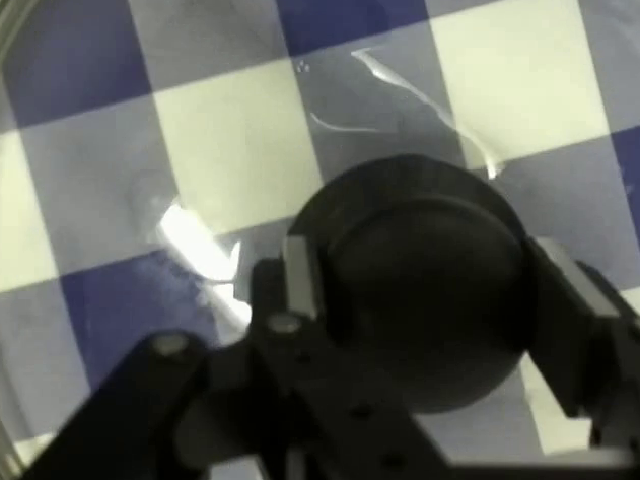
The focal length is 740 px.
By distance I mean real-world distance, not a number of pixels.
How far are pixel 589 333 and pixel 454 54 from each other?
0.337 feet

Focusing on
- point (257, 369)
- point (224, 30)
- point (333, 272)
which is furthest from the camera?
point (224, 30)

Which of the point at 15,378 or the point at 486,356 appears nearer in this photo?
the point at 486,356

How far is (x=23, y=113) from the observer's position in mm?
209

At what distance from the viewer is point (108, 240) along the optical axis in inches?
8.39

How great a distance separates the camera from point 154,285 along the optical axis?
215 mm

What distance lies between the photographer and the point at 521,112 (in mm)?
212

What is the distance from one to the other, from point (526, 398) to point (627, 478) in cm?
12.6

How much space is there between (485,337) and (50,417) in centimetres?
13.2

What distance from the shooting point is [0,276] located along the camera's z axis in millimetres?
213

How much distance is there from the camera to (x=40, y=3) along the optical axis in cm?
20.6

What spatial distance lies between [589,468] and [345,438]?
33 millimetres

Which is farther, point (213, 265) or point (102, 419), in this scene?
point (213, 265)

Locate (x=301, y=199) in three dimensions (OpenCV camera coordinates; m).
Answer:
(-0.005, -0.012, 0.213)

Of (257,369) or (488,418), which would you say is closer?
(257,369)

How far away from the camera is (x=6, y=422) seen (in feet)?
0.714

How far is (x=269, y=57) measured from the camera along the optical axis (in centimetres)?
20.9

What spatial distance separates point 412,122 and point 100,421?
0.448 ft

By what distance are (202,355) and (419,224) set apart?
5.8 centimetres

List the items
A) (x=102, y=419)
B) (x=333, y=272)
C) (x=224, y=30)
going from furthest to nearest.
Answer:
1. (x=224, y=30)
2. (x=333, y=272)
3. (x=102, y=419)

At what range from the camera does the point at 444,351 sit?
15.8 centimetres

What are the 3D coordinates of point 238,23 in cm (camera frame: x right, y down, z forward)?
(-2.3, -6.1, 20.8)

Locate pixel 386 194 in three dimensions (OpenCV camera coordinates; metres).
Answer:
(0.014, -0.010, 0.162)
